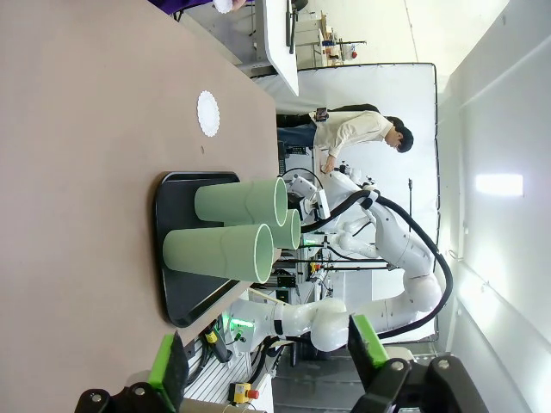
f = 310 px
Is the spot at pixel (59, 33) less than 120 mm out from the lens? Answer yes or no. No
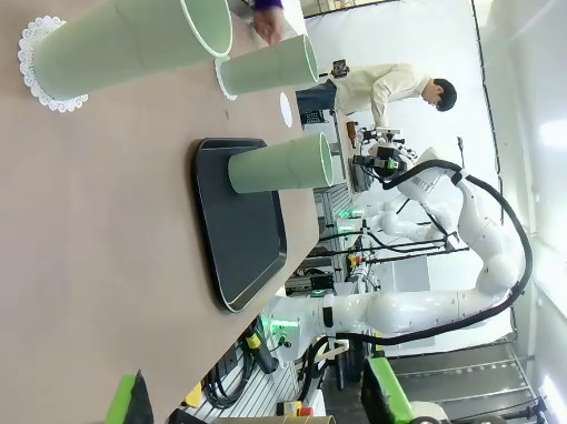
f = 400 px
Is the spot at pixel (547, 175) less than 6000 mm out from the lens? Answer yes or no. Yes
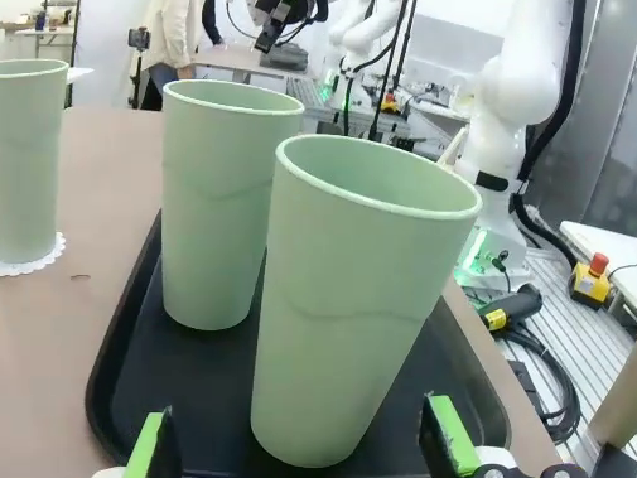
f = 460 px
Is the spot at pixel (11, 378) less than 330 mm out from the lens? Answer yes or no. Yes
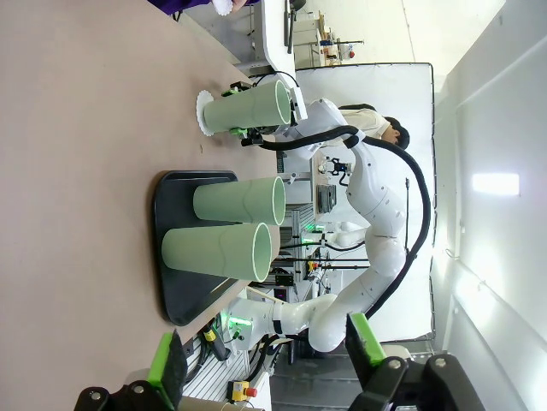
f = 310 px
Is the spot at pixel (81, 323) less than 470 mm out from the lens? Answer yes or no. Yes
